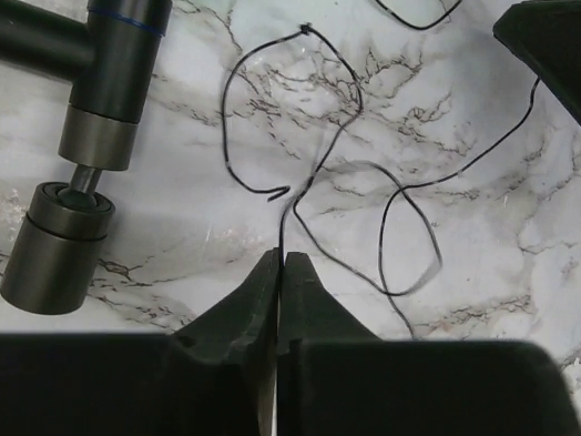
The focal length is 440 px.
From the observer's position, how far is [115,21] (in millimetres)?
138

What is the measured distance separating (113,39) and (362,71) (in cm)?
10.8

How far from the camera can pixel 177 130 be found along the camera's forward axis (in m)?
0.176

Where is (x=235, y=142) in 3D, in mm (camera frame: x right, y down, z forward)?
(-23, -32, 186)

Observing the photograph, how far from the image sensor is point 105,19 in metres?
0.138

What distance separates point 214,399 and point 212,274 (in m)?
0.151

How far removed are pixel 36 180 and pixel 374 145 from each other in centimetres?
14.5

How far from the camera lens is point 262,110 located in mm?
186

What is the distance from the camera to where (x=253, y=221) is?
0.199 m

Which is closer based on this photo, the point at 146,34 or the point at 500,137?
the point at 146,34

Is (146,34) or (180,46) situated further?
(180,46)

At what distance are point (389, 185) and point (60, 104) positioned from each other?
0.150 meters

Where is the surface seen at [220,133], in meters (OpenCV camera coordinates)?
(-0.029, -0.035, 0.183)

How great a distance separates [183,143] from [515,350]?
0.535 ft

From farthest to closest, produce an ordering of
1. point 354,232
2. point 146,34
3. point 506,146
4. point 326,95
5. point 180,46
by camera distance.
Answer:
point 506,146 > point 354,232 > point 326,95 > point 180,46 > point 146,34

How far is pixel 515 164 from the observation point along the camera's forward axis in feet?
0.810

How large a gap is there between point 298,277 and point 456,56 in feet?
0.528

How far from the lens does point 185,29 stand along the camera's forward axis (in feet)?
0.549

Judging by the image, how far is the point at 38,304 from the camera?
0.148 m

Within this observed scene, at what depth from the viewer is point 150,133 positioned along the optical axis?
0.173 m

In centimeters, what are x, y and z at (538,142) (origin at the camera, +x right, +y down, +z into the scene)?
(14.6, -4.5, 24.9)

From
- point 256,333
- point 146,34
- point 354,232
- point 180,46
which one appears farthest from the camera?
point 354,232

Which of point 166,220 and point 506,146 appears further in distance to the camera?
point 506,146
